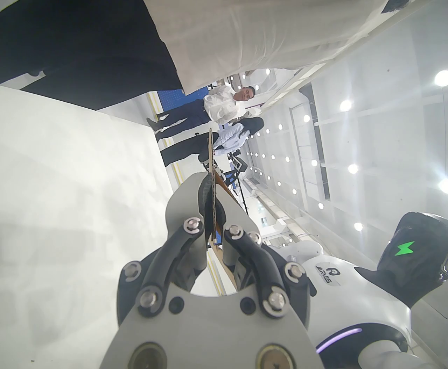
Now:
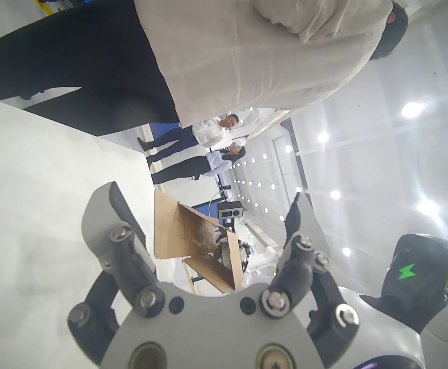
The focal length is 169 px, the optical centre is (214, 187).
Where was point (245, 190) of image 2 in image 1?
[258, 163]
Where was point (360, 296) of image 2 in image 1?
[355, 268]
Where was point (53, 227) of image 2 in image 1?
[72, 199]
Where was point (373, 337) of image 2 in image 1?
[361, 305]
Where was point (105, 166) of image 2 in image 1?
[114, 143]
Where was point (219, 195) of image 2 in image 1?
[230, 168]
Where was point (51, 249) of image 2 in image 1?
[73, 217]
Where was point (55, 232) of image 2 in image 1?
[75, 203]
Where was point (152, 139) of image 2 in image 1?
[162, 110]
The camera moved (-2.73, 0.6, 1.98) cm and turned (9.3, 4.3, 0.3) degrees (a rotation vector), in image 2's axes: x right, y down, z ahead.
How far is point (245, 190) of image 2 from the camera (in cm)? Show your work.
In image 1: (258, 163)
Lens distortion: small
Corrected for the turn = (258, 163) rotated by (-9.3, -4.3, -0.3) degrees = (244, 191)
Parallax in x = 244 - 245 = -1 px, too small to triangulate
Estimated depth: about 693.5 cm
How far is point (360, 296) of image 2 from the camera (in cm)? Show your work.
In image 1: (355, 268)
Lens distortion: too large to triangulate
Estimated depth: about 44.4 cm
